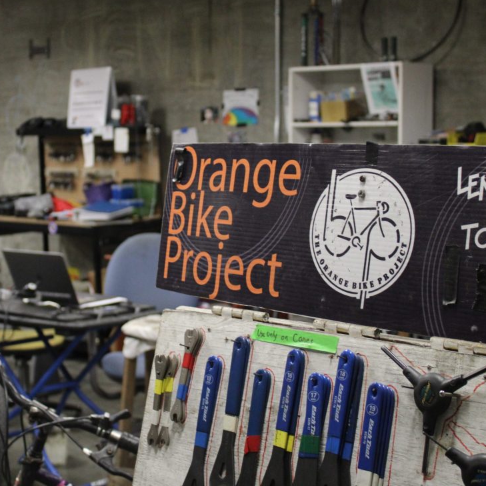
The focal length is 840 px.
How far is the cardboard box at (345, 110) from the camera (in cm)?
503.1
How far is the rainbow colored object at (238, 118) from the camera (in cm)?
581.2
